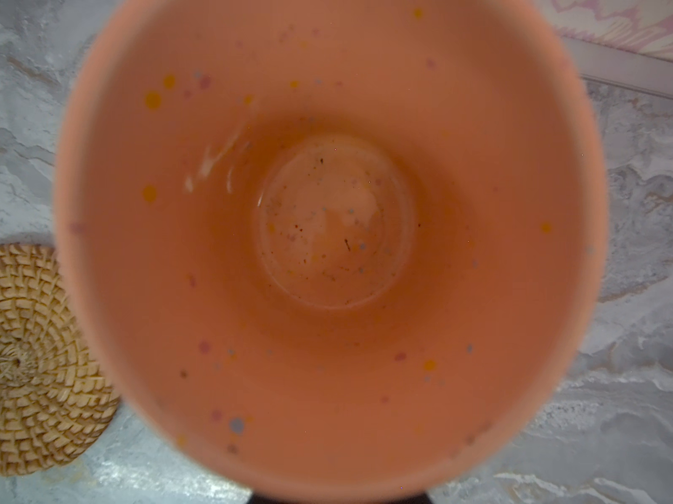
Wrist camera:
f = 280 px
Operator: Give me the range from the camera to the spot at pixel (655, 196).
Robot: ~6.5in.
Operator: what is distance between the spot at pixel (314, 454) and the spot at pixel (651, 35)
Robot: ~11.0in.
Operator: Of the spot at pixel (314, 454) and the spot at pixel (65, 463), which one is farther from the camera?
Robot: The spot at pixel (65, 463).
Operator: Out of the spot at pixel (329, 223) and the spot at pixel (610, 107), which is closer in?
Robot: The spot at pixel (329, 223).
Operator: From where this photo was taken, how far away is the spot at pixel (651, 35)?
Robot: ~6.7in.
